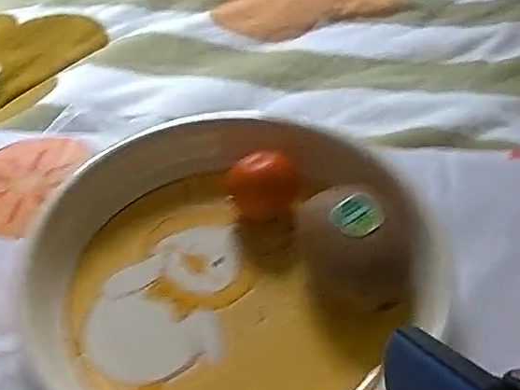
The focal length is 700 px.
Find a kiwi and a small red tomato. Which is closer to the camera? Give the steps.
Kiwi: at (353, 242), depth ≈ 30.3 cm
Small red tomato: at (265, 183), depth ≈ 35.0 cm
Compare the depths: 30.3 < 35.0
Answer: kiwi
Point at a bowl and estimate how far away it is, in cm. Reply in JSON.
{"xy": [182, 149], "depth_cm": 38.5}
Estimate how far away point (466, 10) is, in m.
0.796
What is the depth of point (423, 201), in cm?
32.1
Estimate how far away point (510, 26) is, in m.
0.751
